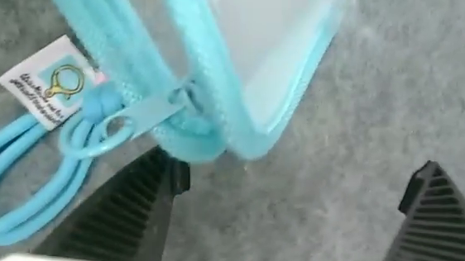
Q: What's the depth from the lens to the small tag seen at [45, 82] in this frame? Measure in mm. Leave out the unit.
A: 154
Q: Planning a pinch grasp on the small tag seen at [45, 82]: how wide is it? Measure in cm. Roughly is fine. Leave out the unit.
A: 3
